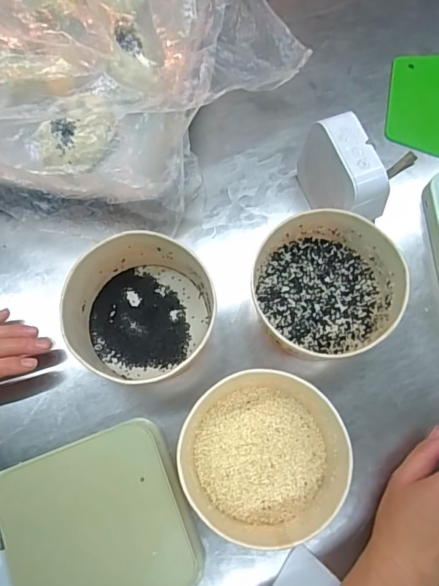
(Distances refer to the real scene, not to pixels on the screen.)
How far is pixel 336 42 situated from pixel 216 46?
170 mm

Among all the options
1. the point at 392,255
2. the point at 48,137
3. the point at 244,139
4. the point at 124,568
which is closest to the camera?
the point at 124,568

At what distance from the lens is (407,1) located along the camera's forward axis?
0.561m

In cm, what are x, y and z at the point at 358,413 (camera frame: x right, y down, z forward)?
(12.9, 11.3, 41.0)

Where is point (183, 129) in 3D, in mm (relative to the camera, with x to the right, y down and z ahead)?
(-34, -153, 431)

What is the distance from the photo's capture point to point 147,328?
1.414 feet

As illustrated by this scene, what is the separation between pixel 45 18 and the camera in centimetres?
47.1

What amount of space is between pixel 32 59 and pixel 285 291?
12.28 inches

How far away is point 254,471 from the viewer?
1.275 feet

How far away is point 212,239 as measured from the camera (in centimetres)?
46.8

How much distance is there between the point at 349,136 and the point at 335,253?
0.347ft

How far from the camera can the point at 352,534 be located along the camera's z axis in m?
0.380

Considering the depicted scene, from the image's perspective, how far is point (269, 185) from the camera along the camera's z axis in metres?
0.486

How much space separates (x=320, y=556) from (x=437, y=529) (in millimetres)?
106

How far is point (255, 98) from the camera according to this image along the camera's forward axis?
51.5 cm

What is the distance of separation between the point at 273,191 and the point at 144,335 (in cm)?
20.6

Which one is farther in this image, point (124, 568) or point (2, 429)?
point (2, 429)

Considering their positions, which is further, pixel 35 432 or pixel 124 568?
pixel 35 432

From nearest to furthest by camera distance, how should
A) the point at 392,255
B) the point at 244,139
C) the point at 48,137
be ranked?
the point at 392,255 → the point at 48,137 → the point at 244,139

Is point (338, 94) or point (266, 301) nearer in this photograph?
point (266, 301)

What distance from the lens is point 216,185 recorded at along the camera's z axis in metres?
0.487

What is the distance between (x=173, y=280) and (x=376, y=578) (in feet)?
0.989

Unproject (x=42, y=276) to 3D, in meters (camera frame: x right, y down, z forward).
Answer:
(-0.183, -0.016, 0.460)
